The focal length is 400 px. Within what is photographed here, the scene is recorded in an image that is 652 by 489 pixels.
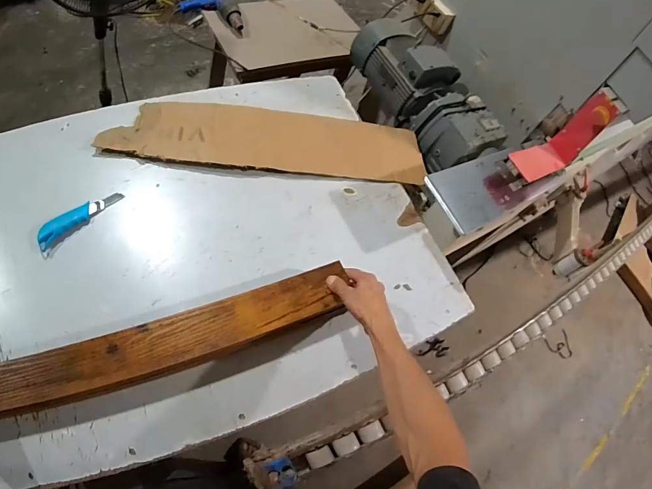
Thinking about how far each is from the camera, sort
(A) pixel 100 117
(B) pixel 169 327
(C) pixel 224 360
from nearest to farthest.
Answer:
(B) pixel 169 327, (C) pixel 224 360, (A) pixel 100 117

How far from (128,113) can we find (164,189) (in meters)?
0.22

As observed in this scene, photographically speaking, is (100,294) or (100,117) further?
(100,117)

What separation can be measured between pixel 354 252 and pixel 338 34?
37.95 inches

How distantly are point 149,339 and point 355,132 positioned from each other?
2.133 ft

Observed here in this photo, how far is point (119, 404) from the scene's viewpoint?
1.721ft

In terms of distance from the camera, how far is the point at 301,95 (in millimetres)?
938

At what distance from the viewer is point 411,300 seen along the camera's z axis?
778mm

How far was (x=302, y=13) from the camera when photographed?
1.35 meters

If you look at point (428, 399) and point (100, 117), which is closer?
point (428, 399)

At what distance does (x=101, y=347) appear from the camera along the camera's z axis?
509mm

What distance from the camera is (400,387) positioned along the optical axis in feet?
1.56

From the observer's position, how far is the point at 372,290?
61.9 cm

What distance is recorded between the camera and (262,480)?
46.9 cm

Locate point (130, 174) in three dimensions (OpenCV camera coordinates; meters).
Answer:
(-0.388, -0.125, 0.713)

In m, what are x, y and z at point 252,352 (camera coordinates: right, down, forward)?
(-0.124, 0.182, 0.648)

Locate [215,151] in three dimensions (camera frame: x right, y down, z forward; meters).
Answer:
(-0.225, -0.181, 0.771)

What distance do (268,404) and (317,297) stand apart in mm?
197

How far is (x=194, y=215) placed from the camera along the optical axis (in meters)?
0.72

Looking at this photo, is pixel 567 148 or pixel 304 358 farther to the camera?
pixel 567 148

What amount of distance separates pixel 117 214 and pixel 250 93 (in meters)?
0.43

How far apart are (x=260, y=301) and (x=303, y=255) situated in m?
0.16

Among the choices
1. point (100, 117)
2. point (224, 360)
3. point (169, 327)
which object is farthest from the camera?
point (100, 117)
